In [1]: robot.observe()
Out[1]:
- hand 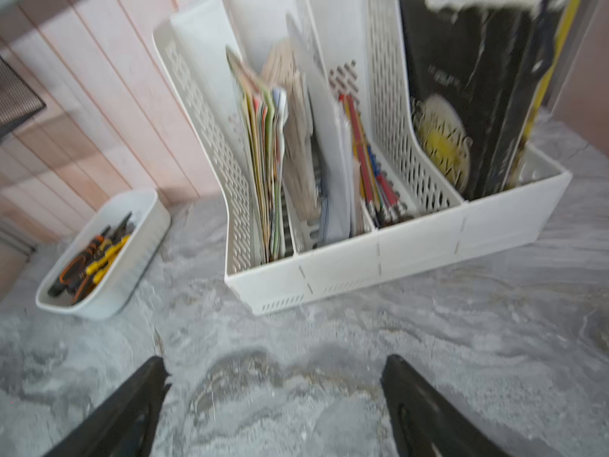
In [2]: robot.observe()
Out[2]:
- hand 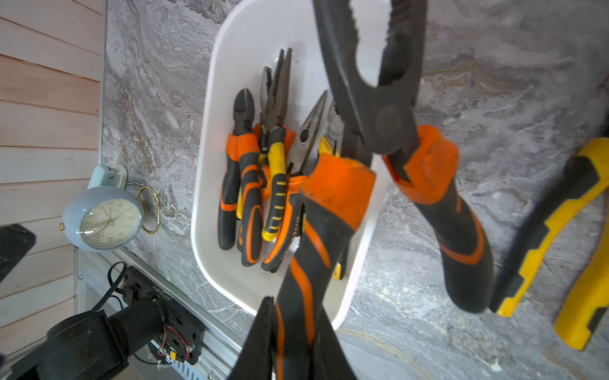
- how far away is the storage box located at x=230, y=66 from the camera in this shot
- 19.3 centimetres.
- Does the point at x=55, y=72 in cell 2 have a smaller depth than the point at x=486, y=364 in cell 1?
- No.
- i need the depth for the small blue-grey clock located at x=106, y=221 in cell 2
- 29.5 centimetres.
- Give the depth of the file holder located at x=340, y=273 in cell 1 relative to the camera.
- 28.9 centimetres.
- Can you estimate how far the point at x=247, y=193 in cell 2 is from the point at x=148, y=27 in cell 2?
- 31.0 centimetres.
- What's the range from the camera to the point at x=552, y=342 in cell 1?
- 25.5 centimetres.
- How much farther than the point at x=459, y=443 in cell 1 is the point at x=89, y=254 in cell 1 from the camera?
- 36.6 centimetres.
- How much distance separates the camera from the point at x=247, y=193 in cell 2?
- 19.5 centimetres.
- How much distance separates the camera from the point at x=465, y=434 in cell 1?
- 7.0 centimetres.
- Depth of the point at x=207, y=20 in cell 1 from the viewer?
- 29.7 centimetres.
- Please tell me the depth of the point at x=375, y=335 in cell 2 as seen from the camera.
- 21.5 centimetres.
